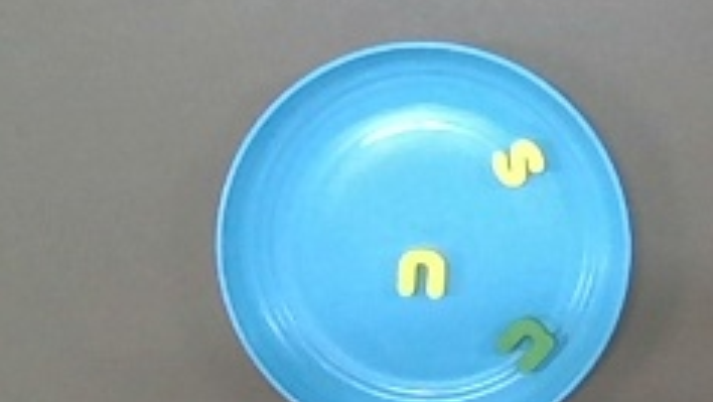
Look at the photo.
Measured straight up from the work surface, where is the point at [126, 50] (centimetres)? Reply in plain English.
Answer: It's 0.0 cm up.
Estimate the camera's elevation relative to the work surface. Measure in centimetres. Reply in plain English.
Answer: It's 57.6 cm up.
